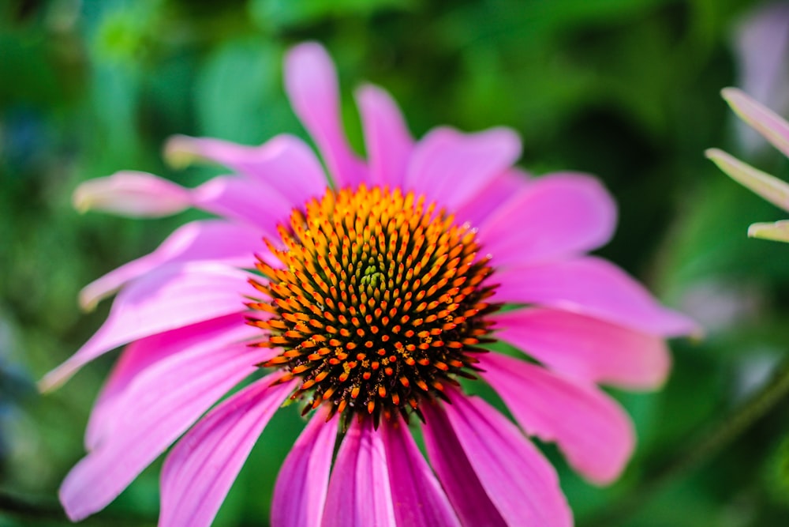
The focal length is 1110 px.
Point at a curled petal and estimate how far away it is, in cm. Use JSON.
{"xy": [155, 419], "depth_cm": 13.1}
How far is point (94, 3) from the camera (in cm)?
19.8
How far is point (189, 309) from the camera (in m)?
0.139
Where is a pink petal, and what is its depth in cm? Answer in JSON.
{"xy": [160, 309], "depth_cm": 14.0}
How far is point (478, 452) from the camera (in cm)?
13.3
